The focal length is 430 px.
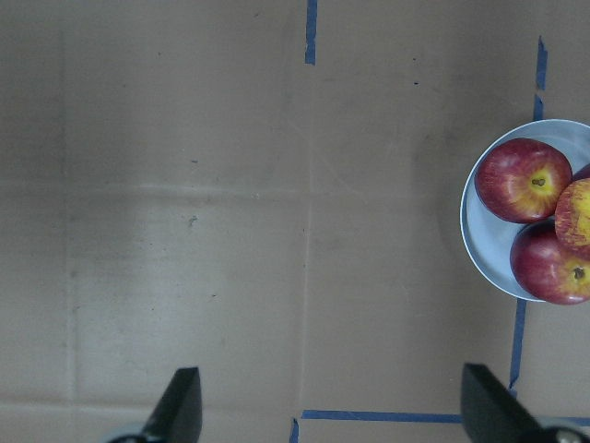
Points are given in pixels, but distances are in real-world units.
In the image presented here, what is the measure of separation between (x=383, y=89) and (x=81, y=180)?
1.062 feet

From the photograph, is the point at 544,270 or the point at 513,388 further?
the point at 513,388

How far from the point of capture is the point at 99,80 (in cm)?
43.1

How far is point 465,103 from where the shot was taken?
437 mm

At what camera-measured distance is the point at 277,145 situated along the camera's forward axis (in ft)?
1.441

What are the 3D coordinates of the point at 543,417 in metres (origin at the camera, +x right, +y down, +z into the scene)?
(0.270, 0.222, 0.472)

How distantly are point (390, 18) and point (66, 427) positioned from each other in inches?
21.86

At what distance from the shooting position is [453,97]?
0.436 metres

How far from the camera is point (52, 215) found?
44.3 centimetres

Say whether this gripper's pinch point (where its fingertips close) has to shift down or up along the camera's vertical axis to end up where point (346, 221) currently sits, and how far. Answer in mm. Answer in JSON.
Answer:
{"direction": "up", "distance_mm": 57}

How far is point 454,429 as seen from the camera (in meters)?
0.472

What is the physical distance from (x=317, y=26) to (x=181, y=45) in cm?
13.9

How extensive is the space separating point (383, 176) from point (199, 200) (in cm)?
19.4

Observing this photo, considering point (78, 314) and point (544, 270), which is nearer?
point (544, 270)

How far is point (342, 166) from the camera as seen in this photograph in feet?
1.451

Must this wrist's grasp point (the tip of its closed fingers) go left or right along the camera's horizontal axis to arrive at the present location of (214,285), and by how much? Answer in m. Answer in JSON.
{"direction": "left", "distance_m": 0.102}

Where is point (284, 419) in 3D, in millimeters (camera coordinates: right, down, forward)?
(-18, 221, 468)

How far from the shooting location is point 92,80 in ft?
1.412

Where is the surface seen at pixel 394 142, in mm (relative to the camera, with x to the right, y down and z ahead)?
(96, -78, 440)

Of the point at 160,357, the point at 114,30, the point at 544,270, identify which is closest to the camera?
the point at 544,270

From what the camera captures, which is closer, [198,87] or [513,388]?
[198,87]

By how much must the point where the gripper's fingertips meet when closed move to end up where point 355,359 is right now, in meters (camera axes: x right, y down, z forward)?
(0.049, 0.093, 0.303)

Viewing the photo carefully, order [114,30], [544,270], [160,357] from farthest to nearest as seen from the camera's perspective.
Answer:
[160,357] > [114,30] > [544,270]

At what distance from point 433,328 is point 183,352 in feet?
0.888

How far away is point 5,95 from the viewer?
0.431 m

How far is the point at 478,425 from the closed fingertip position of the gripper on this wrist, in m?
0.053

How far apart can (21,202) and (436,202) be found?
43.2cm
